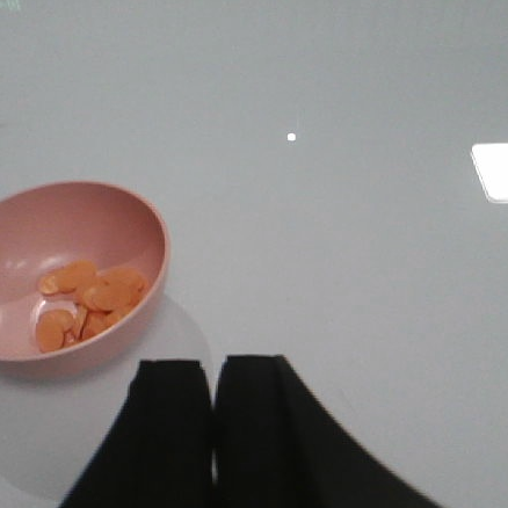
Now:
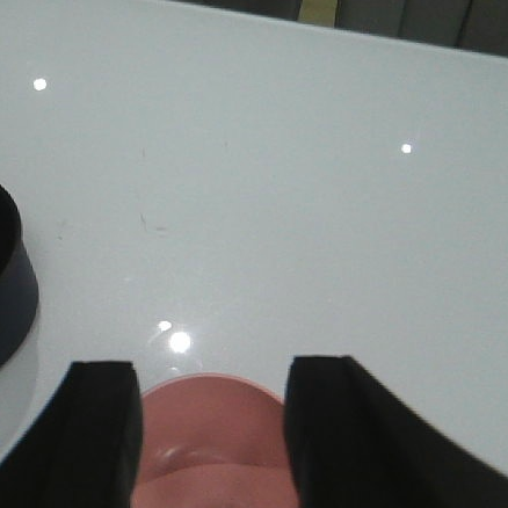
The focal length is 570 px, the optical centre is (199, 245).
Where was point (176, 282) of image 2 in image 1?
[25, 156]
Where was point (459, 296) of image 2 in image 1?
[293, 105]
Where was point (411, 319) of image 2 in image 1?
[252, 131]
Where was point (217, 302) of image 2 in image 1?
[68, 162]
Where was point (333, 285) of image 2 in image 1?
[178, 124]
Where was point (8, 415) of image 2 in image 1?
out of view
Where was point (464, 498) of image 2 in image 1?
on the gripper
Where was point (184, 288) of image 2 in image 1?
[34, 159]
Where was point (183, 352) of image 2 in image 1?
hidden
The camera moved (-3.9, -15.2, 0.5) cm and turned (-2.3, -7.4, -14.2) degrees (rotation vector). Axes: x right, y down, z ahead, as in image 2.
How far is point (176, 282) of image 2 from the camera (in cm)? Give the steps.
Same point in image 1: (25, 156)
Lens distortion: small
Corrected for the turn = (25, 156) rotated by (2.3, 7.4, 14.2) degrees = (130, 105)
Parallax in y = 105 - 282 = -177 px
Pixels from centre = 105 - 245 = -140 px
Depth = (focal length * move down - pixels from centre * move ahead) / parallax = (570 * (-15.2) - (-140) * 0.5) / (-177) = (-8664 - (-70)) / (-177) = -8594 / (-177) = 48.6 cm
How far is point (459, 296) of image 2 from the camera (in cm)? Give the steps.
Same point in image 1: (293, 105)
Lens distortion: small
Corrected for the turn = (293, 105) rotated by (2.3, 7.4, 14.2) degrees = (408, 113)
Parallax in y = 113 - 296 = -183 px
Pixels from centre = 113 - 245 = -132 px
Depth = (focal length * move down - pixels from centre * move ahead) / parallax = (570 * (-15.2) - (-132) * 0.5) / (-183) = (-8664 - (-66)) / (-183) = -8598 / (-183) = 47.0 cm
